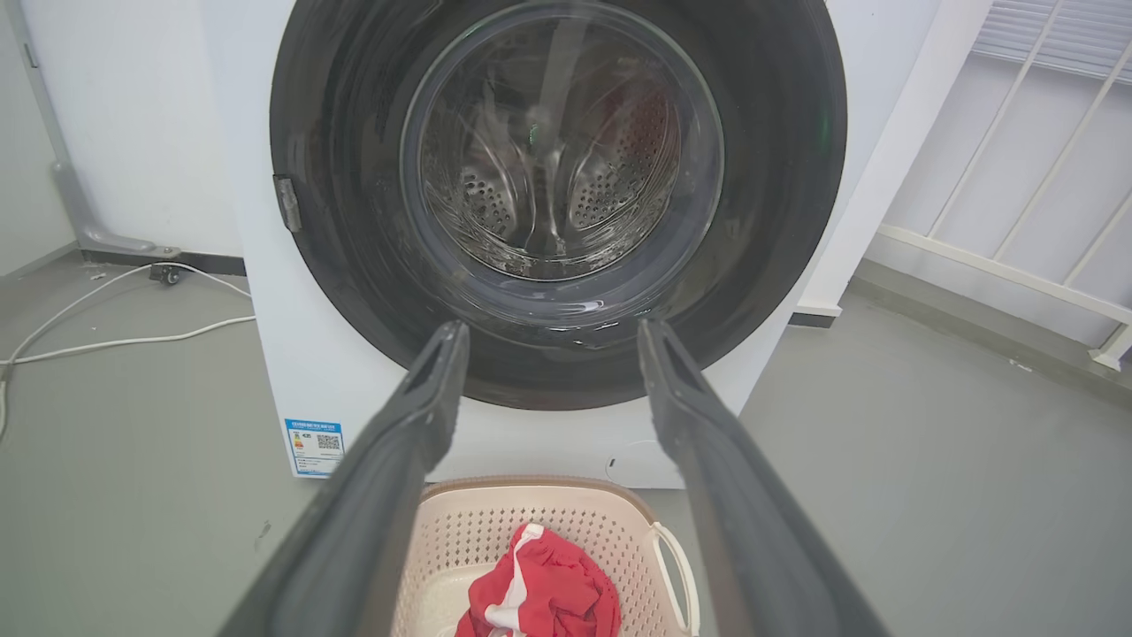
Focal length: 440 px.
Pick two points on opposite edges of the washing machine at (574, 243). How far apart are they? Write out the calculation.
Physical size ≈ 55.5 cm
Edges: (243, 243), (818, 243)
Apparent size = 818 - 243 = 575 px
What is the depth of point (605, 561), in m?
0.561
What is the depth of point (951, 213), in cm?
143.9
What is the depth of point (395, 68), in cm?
35.0
